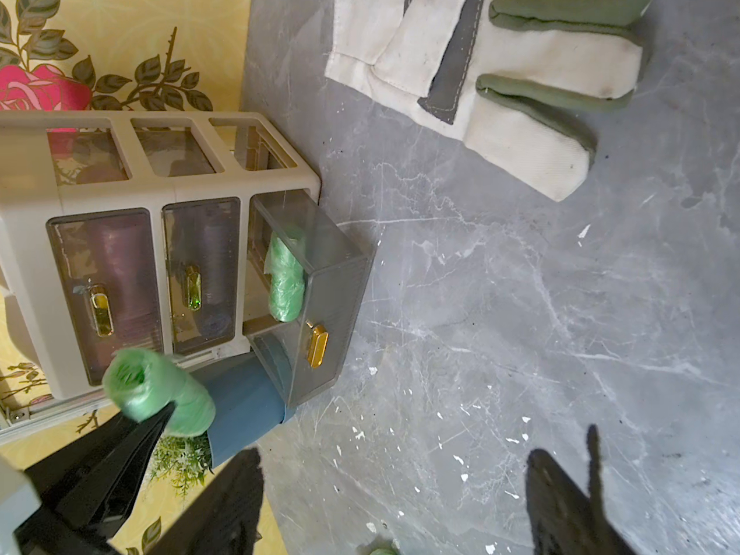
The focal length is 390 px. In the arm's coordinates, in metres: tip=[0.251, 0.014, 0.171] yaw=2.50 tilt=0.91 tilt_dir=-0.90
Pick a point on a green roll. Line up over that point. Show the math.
Green roll: pixel (144, 382)
Going straight down, the gripper lands at: (650, 299)
Gap right in the image: about -0.221 m
Gap up in the image: about -0.077 m
Image right, in the arm's axes = (cos(yaw), sin(yaw)) = (cos(2.50), sin(2.50)) = (-0.801, 0.598)
Image up, in the arm's axes = (-sin(yaw), cos(yaw)) = (-0.598, -0.801)
Move = gap right * image right + gap up * image up = -0.221 * (-0.801, 0.598) + (-0.077) * (-0.598, -0.801) = (0.223, -0.070) m
New position = tip + move = (0.251, 0.014) + (0.223, -0.070) = (0.474, -0.056) m
Distance to move = sqrt(0.223^2 + (-0.070)^2) = 0.234 m
Lined up before the move (within 0.02 m)? 0.234 >= 0.02, so no
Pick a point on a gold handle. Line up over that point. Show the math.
Gold handle: pixel (97, 294)
Going straight down, the gripper lands at: (650, 299)
Gap right in the image: about -0.332 m
Gap up in the image: about -0.050 m
Image right, in the arm's axes = (cos(yaw), sin(yaw)) = (cos(2.50), sin(2.50)) = (-0.801, 0.598)
Image up, in the arm's axes = (-sin(yaw), cos(yaw)) = (-0.598, -0.801)
Move = gap right * image right + gap up * image up = -0.332 * (-0.801, 0.598) + (-0.050) * (-0.598, -0.801) = (0.296, -0.158) m
New position = tip + move = (0.251, 0.014) + (0.296, -0.158) = (0.547, -0.144) m
Distance to move = sqrt(0.296^2 + (-0.158)^2) = 0.336 m
Lined up before the move (within 0.02 m)? 0.336 >= 0.02, so no
